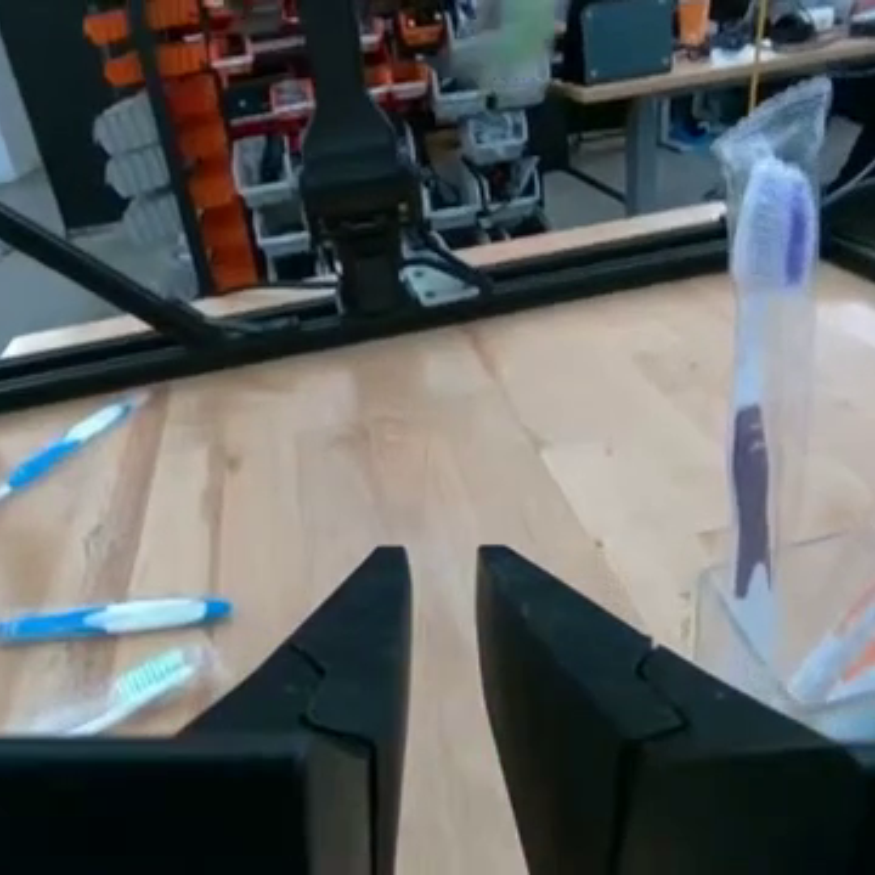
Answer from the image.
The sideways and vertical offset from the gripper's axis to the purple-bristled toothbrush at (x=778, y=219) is 8.9 cm to the right and 4.0 cm up.
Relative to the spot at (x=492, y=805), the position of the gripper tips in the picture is higher.
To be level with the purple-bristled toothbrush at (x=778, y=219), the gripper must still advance 9.9 cm.
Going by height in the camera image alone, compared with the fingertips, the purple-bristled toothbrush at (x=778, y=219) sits higher.
